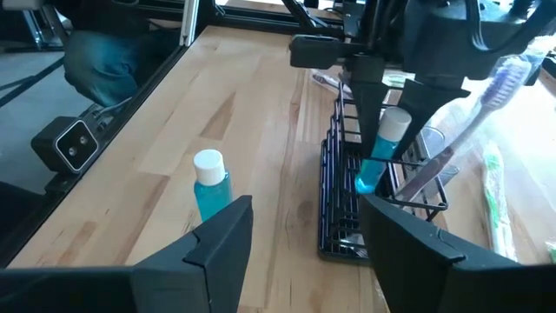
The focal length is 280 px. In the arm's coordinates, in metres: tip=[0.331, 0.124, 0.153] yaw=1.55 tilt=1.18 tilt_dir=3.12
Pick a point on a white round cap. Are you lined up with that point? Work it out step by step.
White round cap: at (207, 160)
Where the gripper would land if it went straight down: below the image
Error right in the image ≈ -0.069 m
Error up in the image ≈ 0.090 m
Image right, in the arm's axes = (cos(yaw), sin(yaw)) = (cos(1.55), sin(1.55)) = (0.021, 1.000)
Image up, in the arm's axes = (-sin(yaw), cos(yaw)) = (-1.000, 0.021)
Move = error right × image right + error up × image up = -0.069 × (0.021, 1.000) + 0.090 × (-1.000, 0.021) = (-0.091, -0.067) m
Goal = tip + move = (0.331, 0.124) + (-0.091, -0.067) = (0.240, 0.057) m
Length of the move = √((-0.091)² + (-0.067)²) = 0.113 m
Lined up (within 0.02 m)? 0.113 ≥ 0.02, so no
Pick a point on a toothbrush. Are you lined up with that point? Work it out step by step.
Toothbrush: at (512, 73)
Where the gripper would land if it went straight down: below the image
Error right in the image ≈ 0.126 m
Error up in the image ≈ 0.090 m
Image right, in the arm's axes = (cos(yaw), sin(yaw)) = (cos(1.55), sin(1.55)) = (0.021, 1.000)
Image up, in the arm's axes = (-sin(yaw), cos(yaw)) = (-1.000, 0.021)
Move = error right × image right + error up × image up = 0.126 × (0.021, 1.000) + 0.090 × (-1.000, 0.021) = (-0.087, 0.128) m
Goal = tip + move = (0.331, 0.124) + (-0.087, 0.128) = (0.244, 0.252) m
Length of the move = √((-0.087)² + 0.128²) = 0.155 m
Lined up (within 0.02 m)? 0.155 ≥ 0.02, so no
